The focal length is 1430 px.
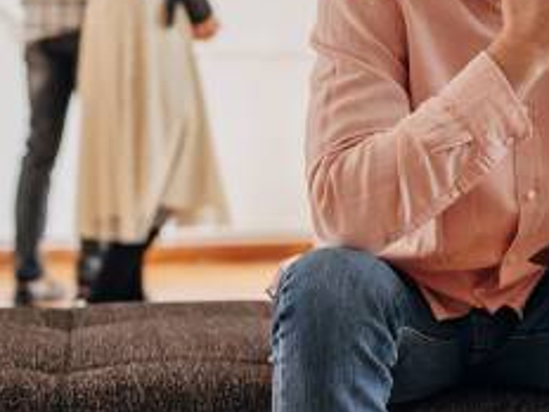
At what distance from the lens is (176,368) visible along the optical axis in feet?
5.28

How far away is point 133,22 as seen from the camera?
350 centimetres

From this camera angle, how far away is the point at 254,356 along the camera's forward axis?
66.1 inches

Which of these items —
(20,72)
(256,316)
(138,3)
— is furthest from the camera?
(20,72)

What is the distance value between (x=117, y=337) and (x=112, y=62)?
1.78 m

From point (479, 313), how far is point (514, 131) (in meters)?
0.26

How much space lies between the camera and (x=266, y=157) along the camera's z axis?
521 centimetres

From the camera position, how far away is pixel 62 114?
3.85 meters

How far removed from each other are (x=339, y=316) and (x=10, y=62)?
384cm

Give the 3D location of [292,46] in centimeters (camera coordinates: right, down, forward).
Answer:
(6, -57, 516)

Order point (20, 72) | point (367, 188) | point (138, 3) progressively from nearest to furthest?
point (367, 188), point (138, 3), point (20, 72)

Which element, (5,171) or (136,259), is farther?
(5,171)

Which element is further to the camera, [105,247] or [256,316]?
[105,247]

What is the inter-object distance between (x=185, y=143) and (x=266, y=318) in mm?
1666

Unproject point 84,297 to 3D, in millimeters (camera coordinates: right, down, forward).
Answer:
(-478, 230, 3705)

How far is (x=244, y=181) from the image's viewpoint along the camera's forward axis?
520 cm

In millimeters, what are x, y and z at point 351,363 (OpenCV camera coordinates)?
(72, 148, 1349)

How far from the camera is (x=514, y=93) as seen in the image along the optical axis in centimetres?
137

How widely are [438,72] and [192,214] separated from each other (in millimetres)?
2057

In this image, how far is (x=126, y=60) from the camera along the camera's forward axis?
138 inches

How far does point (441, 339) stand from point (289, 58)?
146 inches

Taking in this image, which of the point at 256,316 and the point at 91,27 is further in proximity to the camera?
the point at 91,27

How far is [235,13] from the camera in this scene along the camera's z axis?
5.10m
